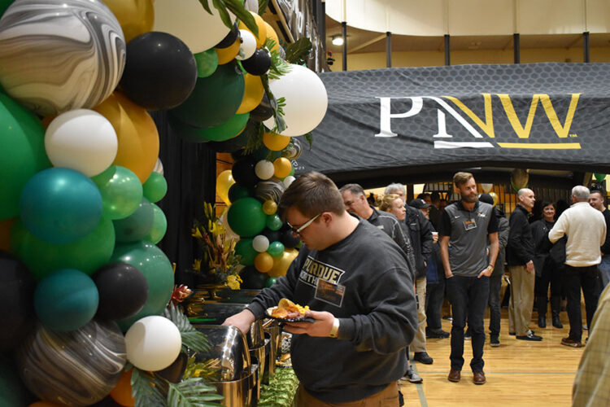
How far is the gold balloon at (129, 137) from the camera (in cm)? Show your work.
Opposite edges: (114, 91), (146, 180)
True span ≈ 20.4 cm
Apparent span = √((146 - 114)² + (180 - 91)²) = 95 px
Focal length ≈ 560 px
Distance = focal length × true span / apparent span = 560 × 20.4 / 95 = 120.3 cm
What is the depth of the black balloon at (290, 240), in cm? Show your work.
Opposite edges: (289, 228), (289, 248)
True span ≈ 13.6 cm
Apparent span = 248 - 228 = 20 px
Distance = focal length × true span / apparent span = 560 × 13.6 / 20 = 380.8 cm
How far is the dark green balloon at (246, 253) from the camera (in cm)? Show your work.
Opposite edges: (246, 238), (246, 266)
True span ≈ 18.5 cm
Apparent span = 266 - 238 = 28 px
Distance = focal length × true span / apparent span = 560 × 18.5 / 28 = 370.0 cm
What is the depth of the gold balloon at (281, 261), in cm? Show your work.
Opposite edges: (290, 249), (273, 277)
True span ≈ 22.3 cm
Apparent span = √((290 - 273)² + (277 - 249)²) = 33 px
Distance = focal length × true span / apparent span = 560 × 22.3 / 33 = 378.4 cm
